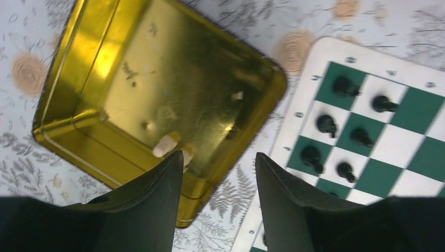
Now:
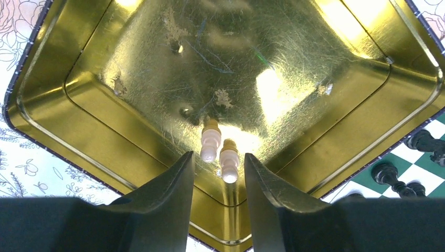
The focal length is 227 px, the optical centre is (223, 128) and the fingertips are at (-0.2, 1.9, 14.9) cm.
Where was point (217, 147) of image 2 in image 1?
[169, 147]
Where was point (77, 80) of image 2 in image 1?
[81, 114]
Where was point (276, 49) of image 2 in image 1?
[196, 74]
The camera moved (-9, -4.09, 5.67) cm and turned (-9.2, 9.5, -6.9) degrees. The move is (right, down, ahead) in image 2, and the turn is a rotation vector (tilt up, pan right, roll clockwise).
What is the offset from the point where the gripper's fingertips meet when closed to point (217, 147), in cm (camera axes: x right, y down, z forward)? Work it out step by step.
Same point in image 1: (169, 147)
Lens distortion: small
Corrected for the turn = (169, 147) rotated by (9.2, -9.5, 6.9) degrees = (127, 101)
Shift in x = 127 - 217 = -90 px
Pixels from centre = 127 - 223 = -96 px
Depth = (focal length * move right - pixels from centre * move ahead) / shift = (227 * (-9) - (-96) * 5.67) / (-90) = (-2043 - (-544.32)) / (-90) = -1498.68 / (-90) = 16.7 cm
Right of the camera = (x - centre x) * depth / focal length = (217 - 223) * 16.7 / 227 = -0.4 cm
Down from the camera = (y - centre y) * depth / focal length = (147 - 128) * 16.7 / 227 = 1.4 cm
Offset = (right, down, depth) - fingertips = (-0.4, 1.4, 16.7) - (-0.2, 1.9, 14.9) = (-0.2, -0.5, 1.8) cm
Is that point where the fingertips would close? no
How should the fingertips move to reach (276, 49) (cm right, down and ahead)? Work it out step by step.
Same point in image 1: (196, 74)
Lens distortion: small
Corrected for the turn = (196, 74) rotated by (9.2, -9.5, 6.9) degrees = (164, 25)
Shift in x = 164 - 276 = -112 px
Pixels from centre = 164 - 223 = -59 px
Depth = (focal length * move right - pixels from centre * move ahead) / shift = (227 * (-9) - (-59) * 5.67) / (-112) = (-2043 - (-334.53)) / (-112) = -1708.47 / (-112) = 15.3 cm
Right of the camera = (x - centre x) * depth / focal length = (276 - 223) * 15.3 / 227 = 3.6 cm
Down from the camera = (y - centre y) * depth / focal length = (49 - 128) * 15.3 / 227 = -5.3 cm
Offset = (right, down, depth) - fingertips = (3.6, -5.3, 15.3) - (-0.2, 1.9, 14.9) = (3.8, -7.2, 0.4) cm
Is that point where the fingertips would close? no
